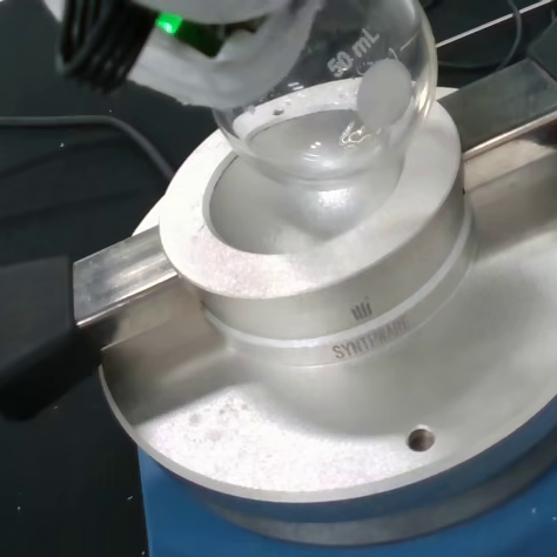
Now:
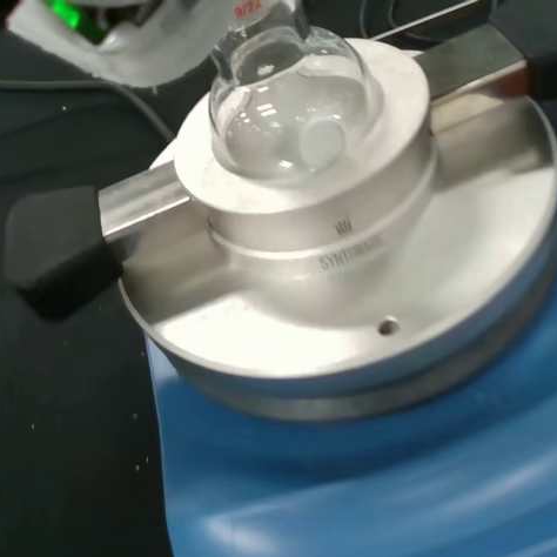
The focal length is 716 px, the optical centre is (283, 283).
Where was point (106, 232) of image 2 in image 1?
[78, 316]
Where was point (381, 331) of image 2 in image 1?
[411, 444]
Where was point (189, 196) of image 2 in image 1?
[176, 272]
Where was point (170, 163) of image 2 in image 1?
[156, 230]
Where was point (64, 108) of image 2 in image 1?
[61, 145]
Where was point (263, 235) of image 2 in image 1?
[264, 321]
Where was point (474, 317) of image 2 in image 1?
[527, 426]
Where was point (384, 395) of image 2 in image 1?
[416, 516]
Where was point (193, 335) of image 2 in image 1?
[181, 441]
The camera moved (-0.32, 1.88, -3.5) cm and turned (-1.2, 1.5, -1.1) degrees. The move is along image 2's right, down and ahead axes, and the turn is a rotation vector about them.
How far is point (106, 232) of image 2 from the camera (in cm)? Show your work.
Same point in image 1: (78, 316)
Lens distortion: small
With the camera's turn undone = (78, 316) rotated by (1.2, -1.5, 1.1) degrees = (57, 297)
Shift in y = 297 - 232 = 65 px
Pixels from centre = 297 - 283 = 14 px
Depth = (focal length * move down - pixels from centre * move ahead) / shift = (716 * 1.88 - 14 * (-3.5)) / 65 = (1346.08 - (-49)) / 65 = 1395.08 / 65 = 21.5 cm
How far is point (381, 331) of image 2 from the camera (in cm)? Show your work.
Same point in image 1: (411, 444)
Lens distortion: small
With the camera's turn undone = (411, 444) rotated by (1.2, -1.5, 1.1) degrees = (388, 430)
Shift in y = 430 - 331 = 99 px
Pixels from centre = 430 - 283 = 147 px
Depth = (focal length * move down - pixels from centre * move ahead) / shift = (716 * 1.88 - 147 * (-3.5)) / 99 = (1346.08 - (-514.5)) / 99 = 1860.58 / 99 = 18.8 cm
